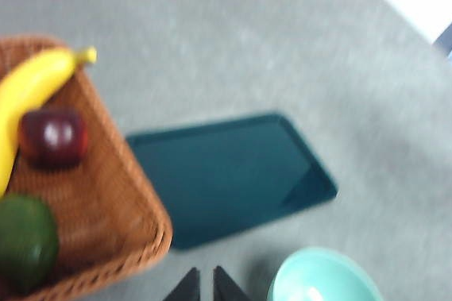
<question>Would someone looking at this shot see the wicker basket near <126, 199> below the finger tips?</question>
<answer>no</answer>
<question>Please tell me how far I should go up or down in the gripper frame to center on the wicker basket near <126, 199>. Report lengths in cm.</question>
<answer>down 5.9 centimetres</answer>
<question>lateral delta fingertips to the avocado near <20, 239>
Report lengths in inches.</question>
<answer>left 5.8 inches</answer>
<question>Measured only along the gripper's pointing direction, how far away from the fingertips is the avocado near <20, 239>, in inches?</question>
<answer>5.7 inches</answer>
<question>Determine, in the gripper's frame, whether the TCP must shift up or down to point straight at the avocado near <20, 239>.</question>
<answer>down</answer>
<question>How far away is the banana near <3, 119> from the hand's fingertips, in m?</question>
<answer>0.305 metres</answer>
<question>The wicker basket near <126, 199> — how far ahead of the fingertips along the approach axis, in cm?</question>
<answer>21.7 centimetres</answer>
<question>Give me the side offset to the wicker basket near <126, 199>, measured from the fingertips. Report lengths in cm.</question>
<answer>left 7.9 centimetres</answer>
